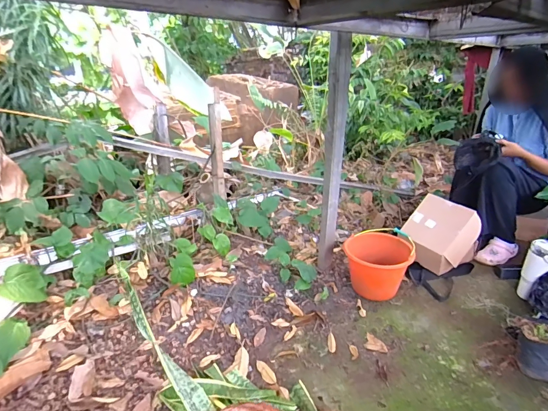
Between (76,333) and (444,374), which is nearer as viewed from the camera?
(444,374)

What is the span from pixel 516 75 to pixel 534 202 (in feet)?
1.822

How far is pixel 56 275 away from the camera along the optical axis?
4.322ft

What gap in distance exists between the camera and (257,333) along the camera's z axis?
121.2cm

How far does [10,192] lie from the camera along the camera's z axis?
1562 mm

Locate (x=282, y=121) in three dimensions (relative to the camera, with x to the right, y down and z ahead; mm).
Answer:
(61, -578, 2396)

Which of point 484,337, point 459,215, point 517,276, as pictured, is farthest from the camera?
point 459,215

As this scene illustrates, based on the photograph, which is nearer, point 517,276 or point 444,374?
point 444,374

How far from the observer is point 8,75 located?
1455mm

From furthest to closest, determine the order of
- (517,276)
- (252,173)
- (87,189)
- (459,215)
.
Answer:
(252,173), (87,189), (459,215), (517,276)

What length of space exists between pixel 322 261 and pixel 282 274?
0.661ft

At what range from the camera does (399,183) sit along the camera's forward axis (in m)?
2.108

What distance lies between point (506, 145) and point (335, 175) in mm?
751

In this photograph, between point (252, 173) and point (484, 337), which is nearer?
point (484, 337)

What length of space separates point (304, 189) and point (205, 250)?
0.753m

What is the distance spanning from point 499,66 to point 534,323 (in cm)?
108.4

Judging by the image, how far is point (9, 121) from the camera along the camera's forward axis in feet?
4.989

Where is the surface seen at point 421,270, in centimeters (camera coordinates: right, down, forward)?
(63.4, 28.0, 144.0)

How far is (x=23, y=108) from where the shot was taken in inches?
61.52

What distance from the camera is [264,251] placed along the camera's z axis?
1.573m

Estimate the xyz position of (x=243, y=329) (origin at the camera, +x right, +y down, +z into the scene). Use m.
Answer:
(-0.104, 0.433, 1.221)

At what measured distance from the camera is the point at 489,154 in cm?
140.9

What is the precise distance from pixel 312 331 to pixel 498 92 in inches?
51.46
